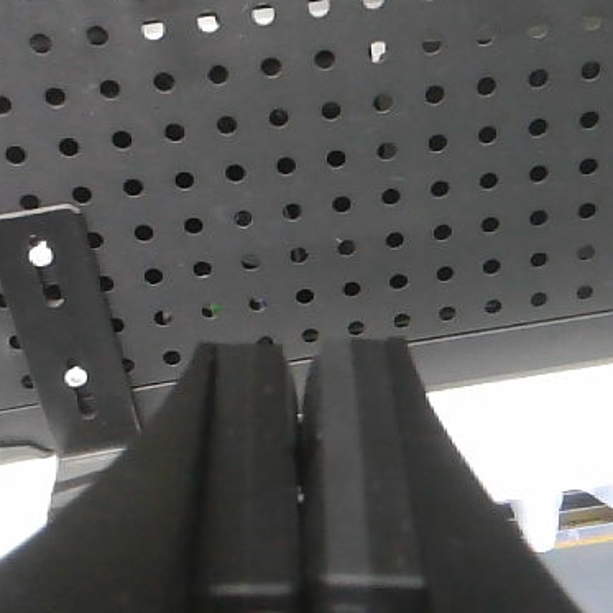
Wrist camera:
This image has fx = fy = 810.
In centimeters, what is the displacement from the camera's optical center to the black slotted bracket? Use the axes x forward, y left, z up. (25.9, 7.5, -4.0)
